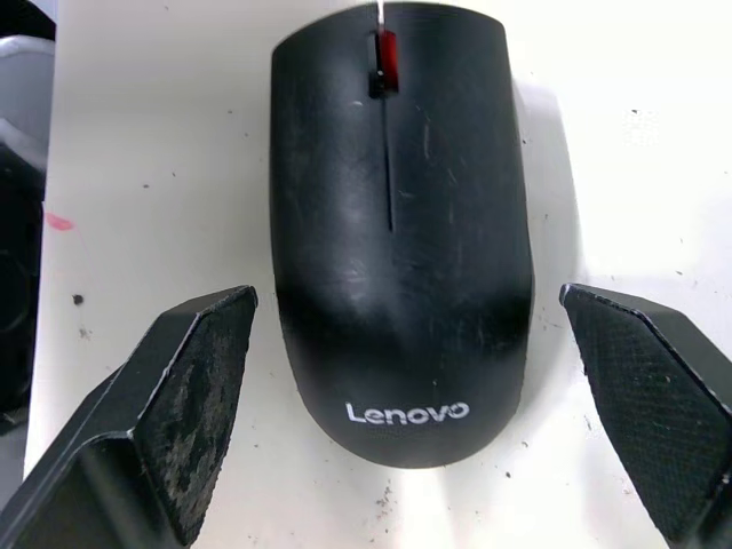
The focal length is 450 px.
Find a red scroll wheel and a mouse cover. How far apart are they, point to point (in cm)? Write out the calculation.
Red scroll wheel: pixel (389, 52), depth ≈ 9.9 cm
Mouse cover: pixel (400, 252), depth ≈ 9.3 cm
Difference in the image plane ≈ 4.5 cm
Depth difference = 9.9 - 9.3 = 0.6 cm
Straight-line distance = √(difference in the image plane² + depth difference²) = √(4.5² + 0.6²) = 4.5 cm
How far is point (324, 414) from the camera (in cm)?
10.0
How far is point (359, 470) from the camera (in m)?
0.12
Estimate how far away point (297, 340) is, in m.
0.10
